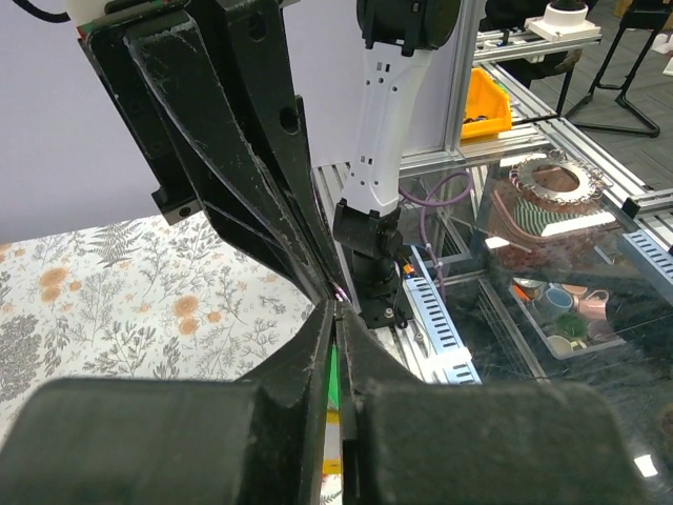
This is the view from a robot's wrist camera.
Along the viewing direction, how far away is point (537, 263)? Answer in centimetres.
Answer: About 64.4cm.
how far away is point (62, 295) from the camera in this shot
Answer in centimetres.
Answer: 66.7cm.
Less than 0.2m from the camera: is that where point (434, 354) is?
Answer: Nope
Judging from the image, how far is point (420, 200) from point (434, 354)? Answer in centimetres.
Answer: I get 33.1cm.
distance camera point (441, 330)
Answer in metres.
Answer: Its depth is about 0.571m.
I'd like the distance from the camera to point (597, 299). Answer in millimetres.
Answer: Around 590mm.
